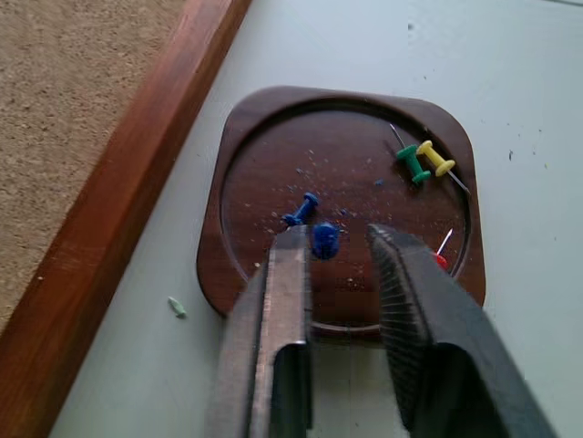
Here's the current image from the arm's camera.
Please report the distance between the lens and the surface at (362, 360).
It's roughly 107 millimeters from the lens.
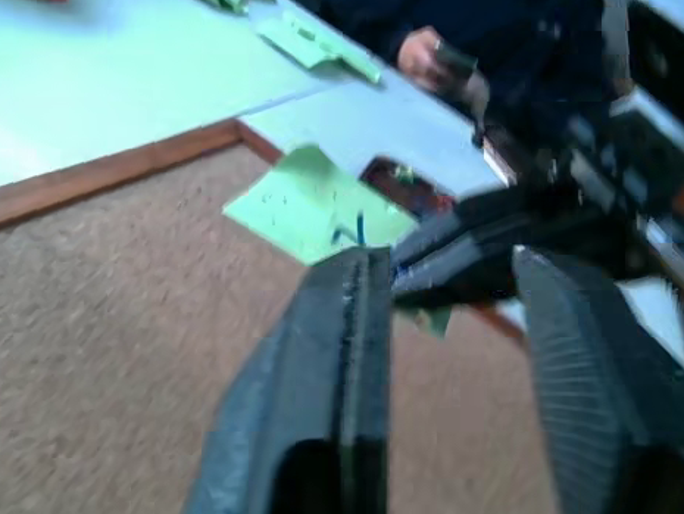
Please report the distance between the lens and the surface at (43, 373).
It's roughly 198 millimeters from the lens.
